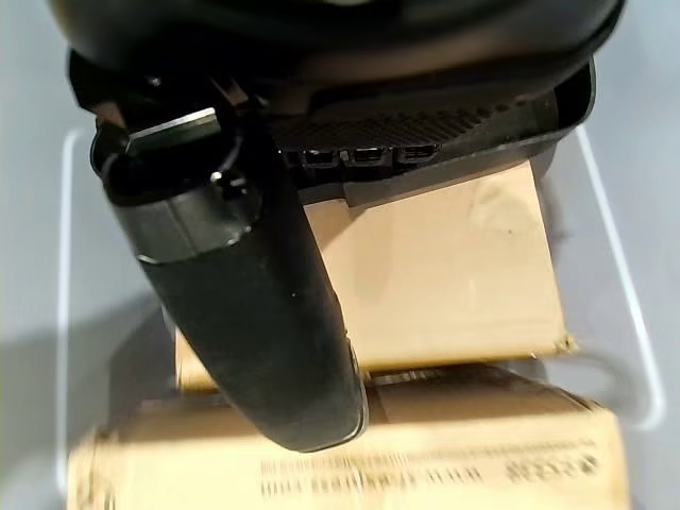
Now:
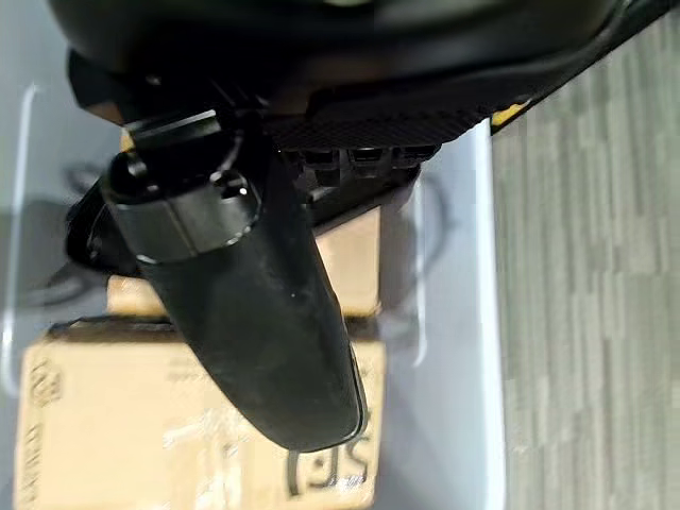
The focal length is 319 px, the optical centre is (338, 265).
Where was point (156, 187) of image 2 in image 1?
on the gripper
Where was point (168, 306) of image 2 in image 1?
on the gripper
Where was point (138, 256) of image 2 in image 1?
on the gripper
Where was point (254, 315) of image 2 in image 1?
on the gripper
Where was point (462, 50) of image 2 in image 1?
on the gripper
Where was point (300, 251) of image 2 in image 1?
on the gripper
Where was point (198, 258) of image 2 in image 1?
on the gripper
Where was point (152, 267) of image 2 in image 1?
on the gripper
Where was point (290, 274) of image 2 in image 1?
on the gripper
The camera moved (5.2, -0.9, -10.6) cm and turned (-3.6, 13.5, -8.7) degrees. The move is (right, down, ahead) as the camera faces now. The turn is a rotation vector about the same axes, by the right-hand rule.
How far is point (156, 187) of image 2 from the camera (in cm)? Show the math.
In image 1: it moves with the camera, so can't triangulate
Depth ≈ 4.9 cm
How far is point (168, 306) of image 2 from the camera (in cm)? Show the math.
In image 1: it moves with the camera, so can't triangulate
Depth ≈ 5.8 cm
